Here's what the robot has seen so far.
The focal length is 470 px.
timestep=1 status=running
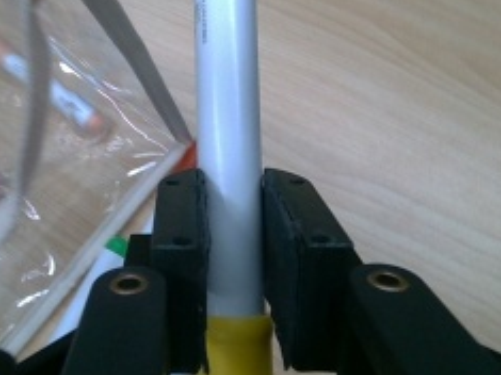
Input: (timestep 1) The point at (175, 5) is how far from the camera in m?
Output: 0.328 m
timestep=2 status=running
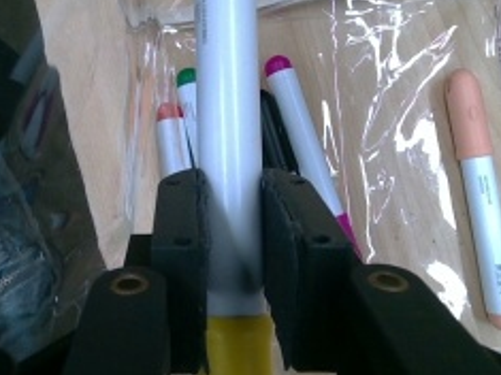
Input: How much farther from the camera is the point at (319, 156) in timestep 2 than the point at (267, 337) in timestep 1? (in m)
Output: 0.142 m
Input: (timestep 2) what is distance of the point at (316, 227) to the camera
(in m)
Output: 0.084 m
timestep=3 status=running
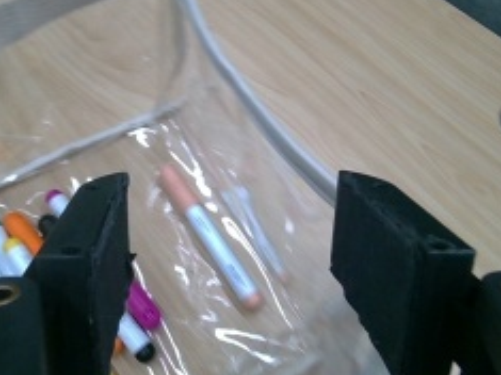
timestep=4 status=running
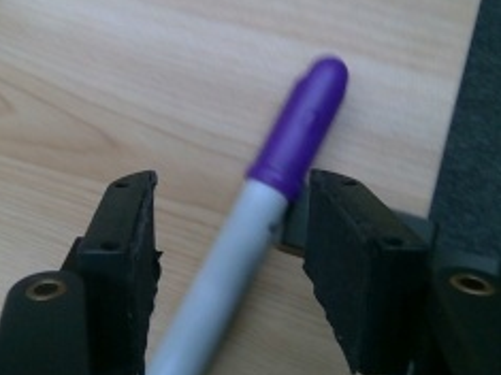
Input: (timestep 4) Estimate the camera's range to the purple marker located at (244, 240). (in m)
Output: 0.138 m
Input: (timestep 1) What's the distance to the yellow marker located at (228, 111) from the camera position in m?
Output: 0.115 m
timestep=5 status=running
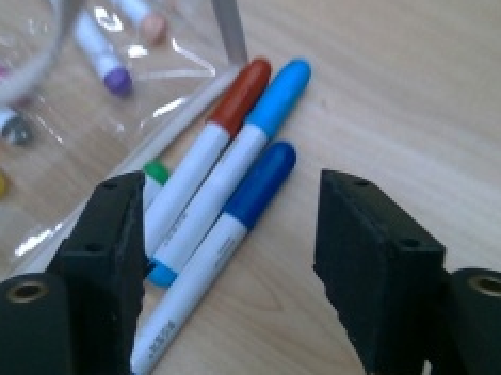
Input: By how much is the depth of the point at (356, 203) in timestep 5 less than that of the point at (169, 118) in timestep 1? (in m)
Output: 0.166 m
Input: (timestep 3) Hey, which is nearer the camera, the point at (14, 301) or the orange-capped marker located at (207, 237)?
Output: The point at (14, 301)
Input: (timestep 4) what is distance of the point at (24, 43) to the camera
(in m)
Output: 0.155 m
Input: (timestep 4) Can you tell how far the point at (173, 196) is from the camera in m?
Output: 0.148 m
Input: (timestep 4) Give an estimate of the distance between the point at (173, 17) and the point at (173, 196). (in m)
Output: 0.064 m
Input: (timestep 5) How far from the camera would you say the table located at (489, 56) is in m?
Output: 0.261 m
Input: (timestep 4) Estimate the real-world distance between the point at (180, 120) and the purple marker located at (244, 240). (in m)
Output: 0.046 m
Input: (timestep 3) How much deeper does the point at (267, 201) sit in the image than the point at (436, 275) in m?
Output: 0.313 m
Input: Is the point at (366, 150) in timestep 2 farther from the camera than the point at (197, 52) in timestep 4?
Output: Yes
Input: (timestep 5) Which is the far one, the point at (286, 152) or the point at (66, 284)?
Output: The point at (286, 152)
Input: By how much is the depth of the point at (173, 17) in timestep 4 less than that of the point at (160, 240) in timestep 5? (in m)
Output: 0.055 m
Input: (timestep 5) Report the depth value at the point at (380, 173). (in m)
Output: 0.240 m
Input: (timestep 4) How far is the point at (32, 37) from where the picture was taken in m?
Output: 0.155 m
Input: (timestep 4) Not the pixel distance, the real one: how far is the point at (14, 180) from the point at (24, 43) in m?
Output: 0.050 m
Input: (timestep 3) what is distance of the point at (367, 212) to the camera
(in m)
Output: 0.090 m
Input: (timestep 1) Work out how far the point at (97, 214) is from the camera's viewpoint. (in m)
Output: 0.275 m
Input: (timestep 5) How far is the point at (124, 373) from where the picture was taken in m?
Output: 0.078 m
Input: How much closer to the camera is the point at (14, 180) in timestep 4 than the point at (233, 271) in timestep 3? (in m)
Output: 0.196 m
